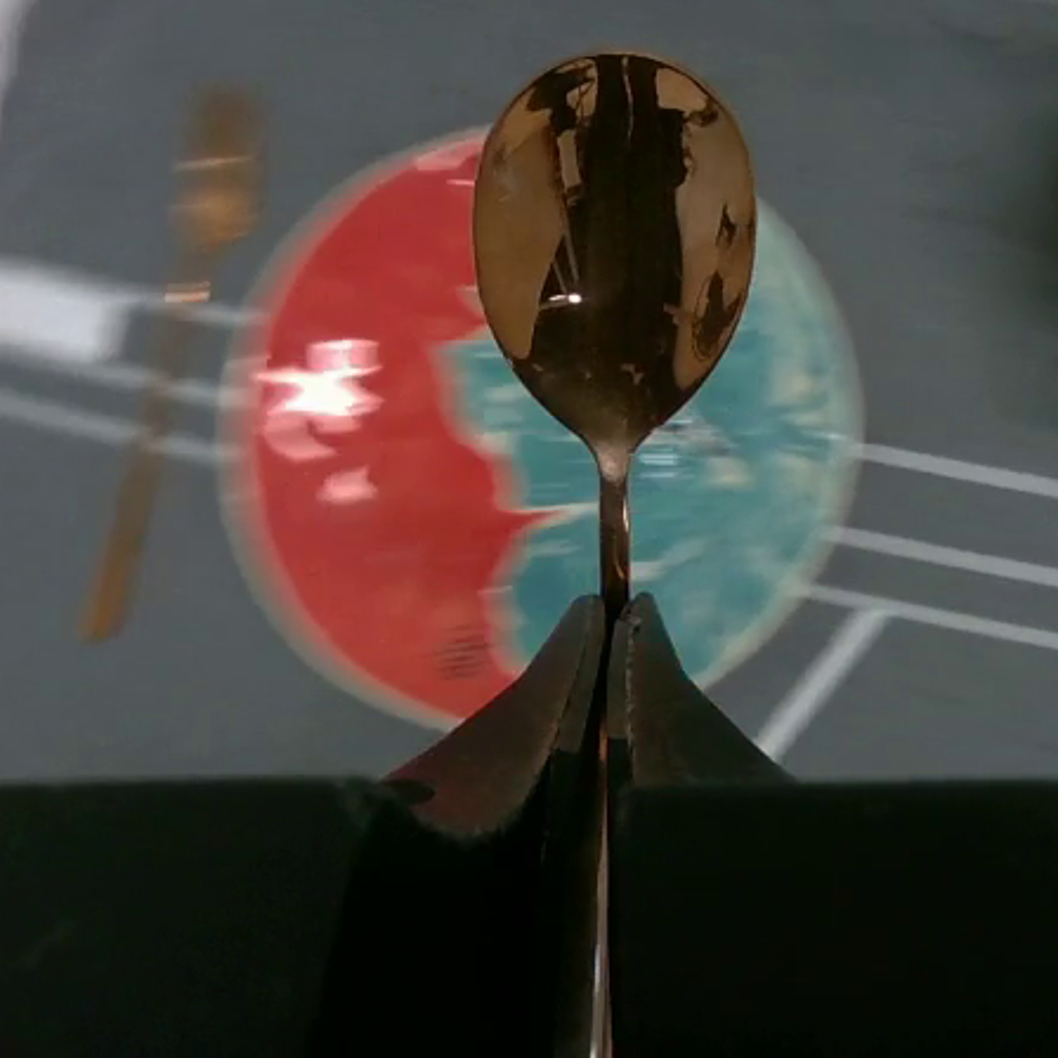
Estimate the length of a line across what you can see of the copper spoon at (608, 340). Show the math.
True span ~ 3.4 cm
Edge pixels: (497, 340), (728, 340)
Span in pixels = 728 - 497 = 231 px
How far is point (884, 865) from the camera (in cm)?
3.2
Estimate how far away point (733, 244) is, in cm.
13.2
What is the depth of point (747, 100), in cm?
34.3
